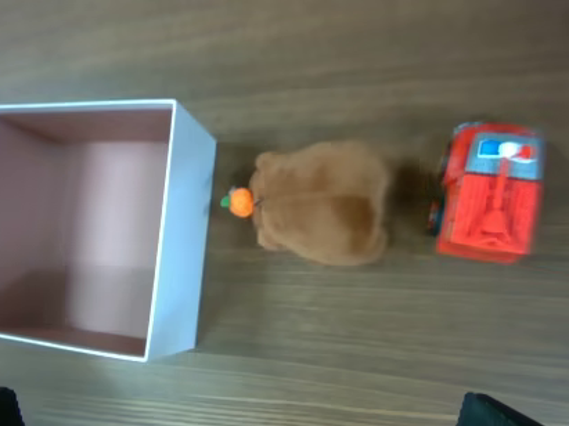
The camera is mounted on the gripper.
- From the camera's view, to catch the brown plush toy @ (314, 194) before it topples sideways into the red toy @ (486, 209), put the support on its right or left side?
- right
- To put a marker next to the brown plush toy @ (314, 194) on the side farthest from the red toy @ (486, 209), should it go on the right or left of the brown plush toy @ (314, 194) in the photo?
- left
